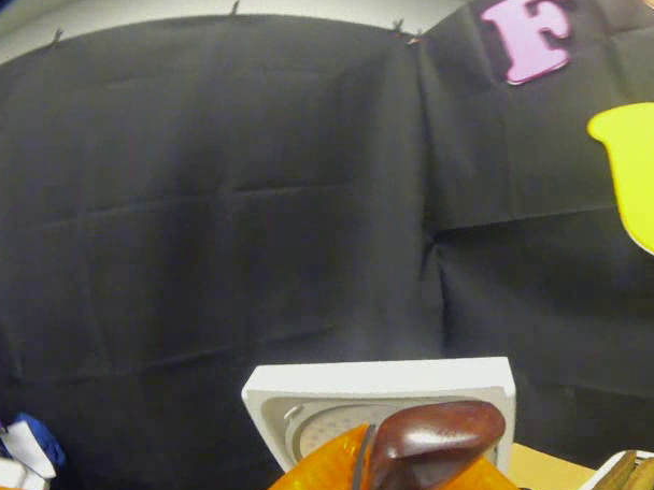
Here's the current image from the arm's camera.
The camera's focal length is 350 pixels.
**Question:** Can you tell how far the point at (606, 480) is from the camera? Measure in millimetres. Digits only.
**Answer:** 180

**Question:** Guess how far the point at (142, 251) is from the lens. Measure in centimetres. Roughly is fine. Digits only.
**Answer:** 79

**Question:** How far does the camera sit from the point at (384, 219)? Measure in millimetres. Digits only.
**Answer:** 907

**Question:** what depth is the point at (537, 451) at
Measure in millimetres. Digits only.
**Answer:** 501

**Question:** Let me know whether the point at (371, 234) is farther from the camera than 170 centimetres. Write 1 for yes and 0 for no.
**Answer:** 0

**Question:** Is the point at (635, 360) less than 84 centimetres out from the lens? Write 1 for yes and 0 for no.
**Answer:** 1

